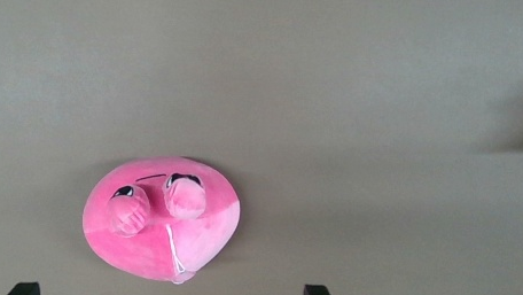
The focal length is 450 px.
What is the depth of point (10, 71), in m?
0.609
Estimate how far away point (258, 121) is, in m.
0.617
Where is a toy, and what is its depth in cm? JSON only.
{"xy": [162, 215], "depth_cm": 47.5}
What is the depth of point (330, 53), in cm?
61.2
